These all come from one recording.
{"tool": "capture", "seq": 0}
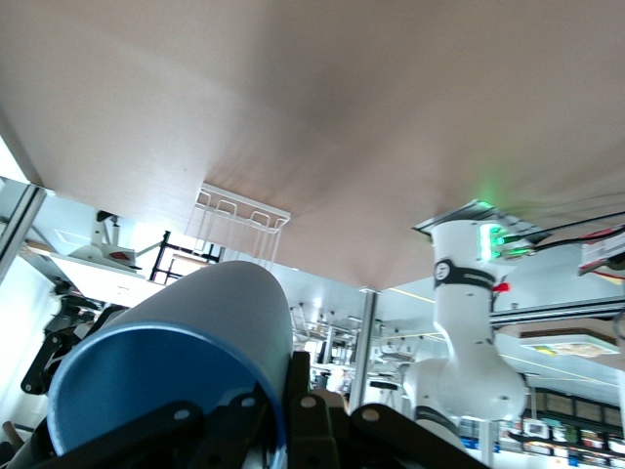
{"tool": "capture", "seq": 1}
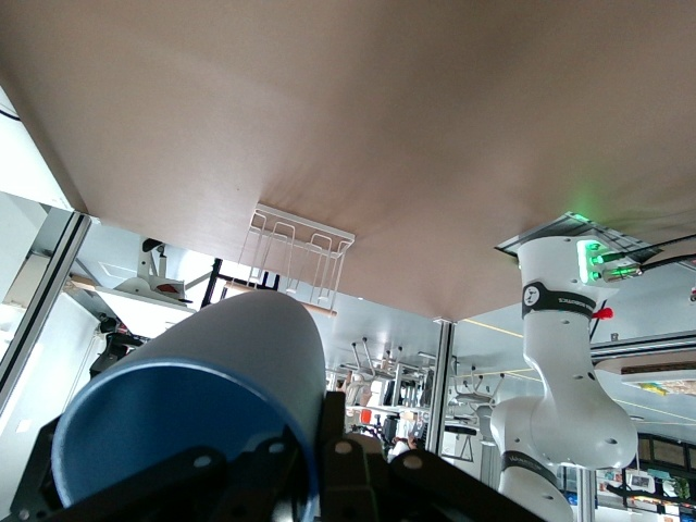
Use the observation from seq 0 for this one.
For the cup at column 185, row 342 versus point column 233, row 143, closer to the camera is the cup at column 185, row 342.
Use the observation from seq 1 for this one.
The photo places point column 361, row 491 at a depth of 3.7 in.
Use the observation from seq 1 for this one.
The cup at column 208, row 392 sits 7.1 in from the camera.
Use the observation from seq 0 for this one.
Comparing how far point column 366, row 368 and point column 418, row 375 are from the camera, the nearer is point column 418, row 375.
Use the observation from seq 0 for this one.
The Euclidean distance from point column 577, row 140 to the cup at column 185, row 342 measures 23.8 in.
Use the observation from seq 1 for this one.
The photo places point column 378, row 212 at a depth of 33.1 in.
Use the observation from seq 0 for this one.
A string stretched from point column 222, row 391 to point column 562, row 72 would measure 20.1 in.
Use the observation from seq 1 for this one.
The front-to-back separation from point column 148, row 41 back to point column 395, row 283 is 26.3 in.
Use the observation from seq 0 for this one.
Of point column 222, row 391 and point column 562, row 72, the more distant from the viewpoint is point column 562, row 72.
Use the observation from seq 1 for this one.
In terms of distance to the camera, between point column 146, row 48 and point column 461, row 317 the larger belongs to point column 461, row 317.
